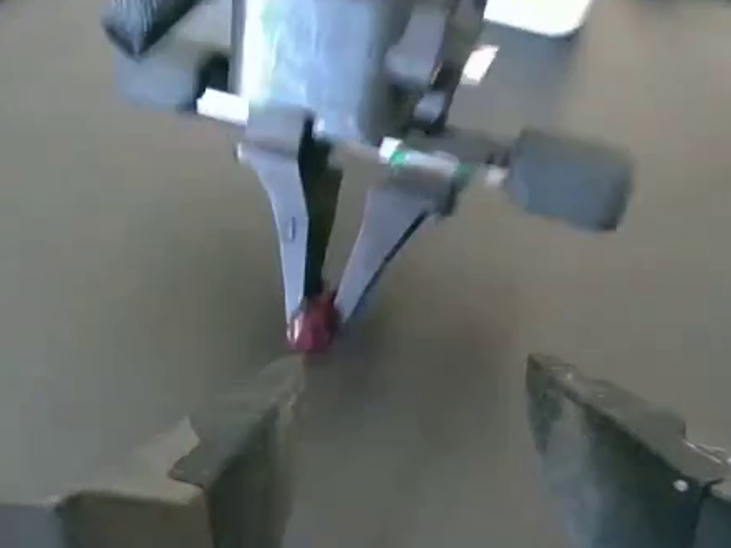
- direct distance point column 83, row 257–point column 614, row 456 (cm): 25.7
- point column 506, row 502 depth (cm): 20.1
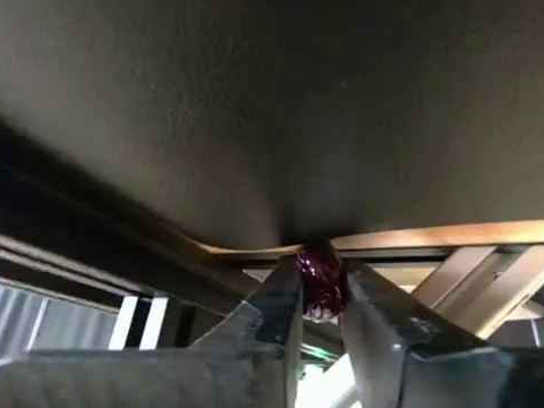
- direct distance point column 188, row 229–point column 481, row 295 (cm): 7.8
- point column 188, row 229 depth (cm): 10.1
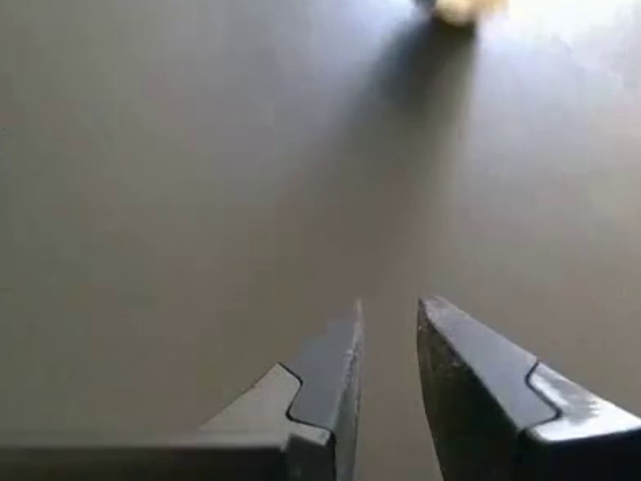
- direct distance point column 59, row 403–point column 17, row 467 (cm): 16.0
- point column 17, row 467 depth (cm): 3.6
